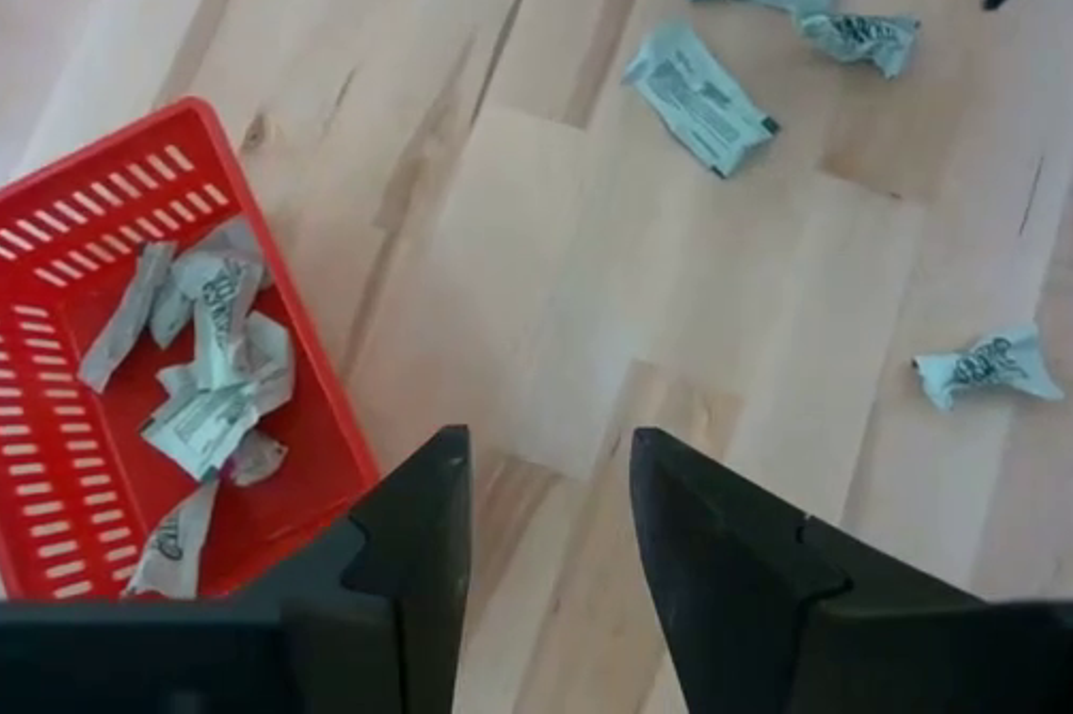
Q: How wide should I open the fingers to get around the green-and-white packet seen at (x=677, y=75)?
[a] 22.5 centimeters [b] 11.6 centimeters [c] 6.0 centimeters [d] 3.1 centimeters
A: [d] 3.1 centimeters
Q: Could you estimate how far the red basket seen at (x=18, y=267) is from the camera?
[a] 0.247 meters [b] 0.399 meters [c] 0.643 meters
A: [a] 0.247 meters
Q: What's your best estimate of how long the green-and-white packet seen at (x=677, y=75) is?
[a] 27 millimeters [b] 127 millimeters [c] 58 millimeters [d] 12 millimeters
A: [c] 58 millimeters
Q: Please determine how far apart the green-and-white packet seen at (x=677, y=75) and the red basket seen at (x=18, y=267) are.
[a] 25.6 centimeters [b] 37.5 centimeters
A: [a] 25.6 centimeters
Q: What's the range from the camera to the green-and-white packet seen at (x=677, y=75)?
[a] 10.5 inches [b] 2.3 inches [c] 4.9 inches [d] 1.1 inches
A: [a] 10.5 inches
